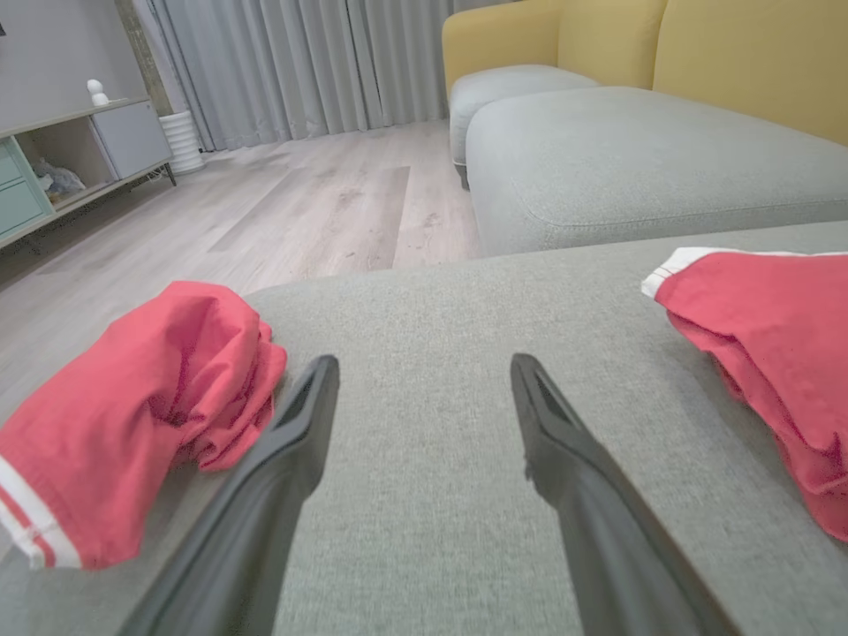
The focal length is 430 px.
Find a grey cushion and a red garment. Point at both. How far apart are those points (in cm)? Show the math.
Grey cushion: pixel (606, 164), depth ~ 64.7 cm
Red garment: pixel (155, 403), depth ~ 21.7 cm
Difference across the image ~ 50.8 cm
Depth difference = 64.7 - 21.7 = 43.0 cm
Total distance = sqrt(difference across the image**2 + depth difference**2) = sqrt(50.8**2 + 43.0**2) = 66.6 cm
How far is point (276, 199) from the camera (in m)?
2.054
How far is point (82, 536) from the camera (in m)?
0.169
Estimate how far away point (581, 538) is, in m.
0.069
